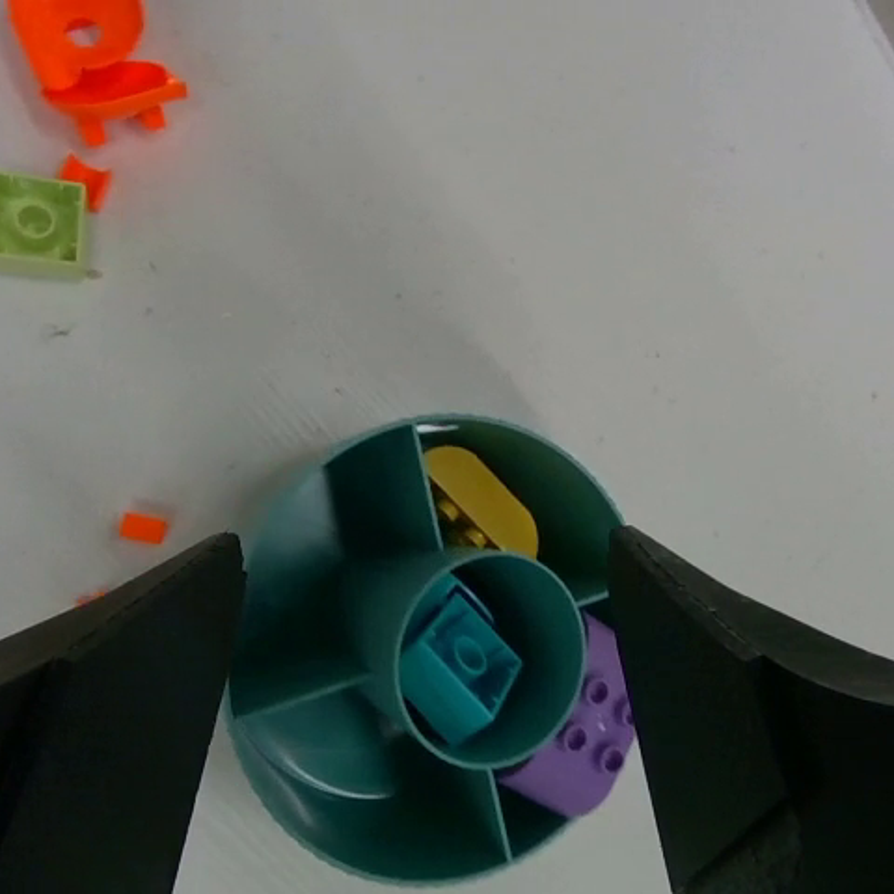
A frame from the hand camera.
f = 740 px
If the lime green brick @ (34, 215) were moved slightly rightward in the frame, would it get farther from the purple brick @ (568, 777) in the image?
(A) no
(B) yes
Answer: (A)
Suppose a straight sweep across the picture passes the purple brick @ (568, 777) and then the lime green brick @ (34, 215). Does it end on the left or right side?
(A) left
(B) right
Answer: (A)
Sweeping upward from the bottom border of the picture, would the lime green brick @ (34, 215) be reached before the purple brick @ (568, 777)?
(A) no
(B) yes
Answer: (A)
